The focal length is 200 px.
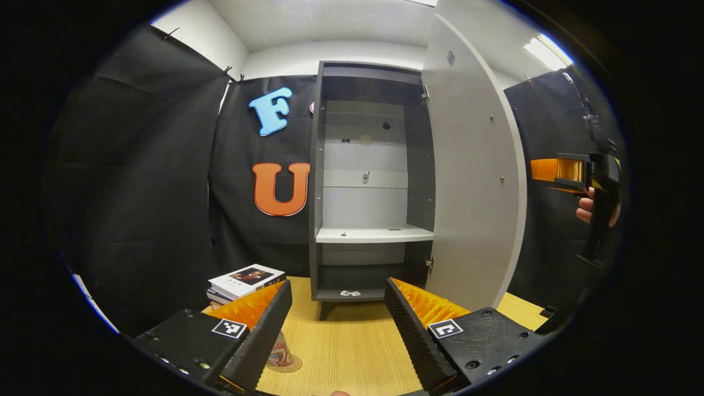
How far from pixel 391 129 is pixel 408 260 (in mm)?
612

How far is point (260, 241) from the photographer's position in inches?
33.92

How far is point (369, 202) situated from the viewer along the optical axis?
75.0 cm

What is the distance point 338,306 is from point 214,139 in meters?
1.094

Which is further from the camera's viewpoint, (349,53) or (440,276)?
(349,53)

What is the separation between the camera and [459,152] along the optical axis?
392mm

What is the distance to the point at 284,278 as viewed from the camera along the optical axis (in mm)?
651

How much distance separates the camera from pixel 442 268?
44.1 cm

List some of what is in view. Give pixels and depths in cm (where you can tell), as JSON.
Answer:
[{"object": "wooden tabletop", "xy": [351, 340], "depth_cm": 41.5}, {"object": "grey cabinet", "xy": [321, 178]}, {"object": "round coaster", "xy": [291, 367]}]

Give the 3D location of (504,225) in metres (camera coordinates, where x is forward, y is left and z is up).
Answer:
(0.258, -0.270, -0.054)

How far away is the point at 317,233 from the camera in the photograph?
51.8cm

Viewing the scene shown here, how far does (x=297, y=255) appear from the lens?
2.879 ft

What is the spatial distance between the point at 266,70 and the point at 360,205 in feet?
4.187

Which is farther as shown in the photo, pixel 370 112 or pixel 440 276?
pixel 370 112

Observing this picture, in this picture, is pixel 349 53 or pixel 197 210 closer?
pixel 197 210

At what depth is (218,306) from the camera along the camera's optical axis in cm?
41.9

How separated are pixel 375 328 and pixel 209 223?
93.1 cm

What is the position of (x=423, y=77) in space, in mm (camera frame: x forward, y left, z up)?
(497, -246, 460)
